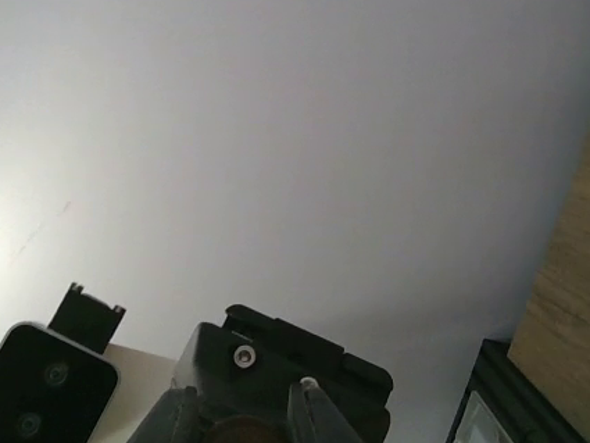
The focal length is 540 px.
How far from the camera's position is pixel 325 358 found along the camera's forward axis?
0.199 meters

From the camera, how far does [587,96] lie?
0.663m

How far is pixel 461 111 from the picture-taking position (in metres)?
0.662

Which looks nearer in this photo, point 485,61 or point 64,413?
point 64,413

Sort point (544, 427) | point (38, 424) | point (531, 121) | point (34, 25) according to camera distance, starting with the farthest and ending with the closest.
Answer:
point (531, 121) → point (34, 25) → point (544, 427) → point (38, 424)

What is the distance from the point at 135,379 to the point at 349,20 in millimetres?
540

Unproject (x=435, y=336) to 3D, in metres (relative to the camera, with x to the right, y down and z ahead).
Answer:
(0.179, 0.149, 0.724)

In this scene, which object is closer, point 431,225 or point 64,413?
point 64,413

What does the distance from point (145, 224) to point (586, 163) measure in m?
0.503

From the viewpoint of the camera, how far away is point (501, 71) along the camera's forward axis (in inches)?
25.76

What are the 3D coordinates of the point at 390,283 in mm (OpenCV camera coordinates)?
(120, 79, 706)

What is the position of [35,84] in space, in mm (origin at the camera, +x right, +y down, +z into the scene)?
(-317, -169, 630)

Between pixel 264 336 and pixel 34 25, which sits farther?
pixel 34 25

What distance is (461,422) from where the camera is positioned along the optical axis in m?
0.729

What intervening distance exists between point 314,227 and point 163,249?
195mm

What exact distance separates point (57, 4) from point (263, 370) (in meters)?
0.600

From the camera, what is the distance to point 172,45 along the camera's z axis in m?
0.628

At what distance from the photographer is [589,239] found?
1.843 ft

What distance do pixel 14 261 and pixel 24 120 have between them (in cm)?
18.8

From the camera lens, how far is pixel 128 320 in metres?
0.705

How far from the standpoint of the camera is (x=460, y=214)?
0.689 meters

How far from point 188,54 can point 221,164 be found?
13.6 cm

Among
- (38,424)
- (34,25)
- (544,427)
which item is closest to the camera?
(38,424)
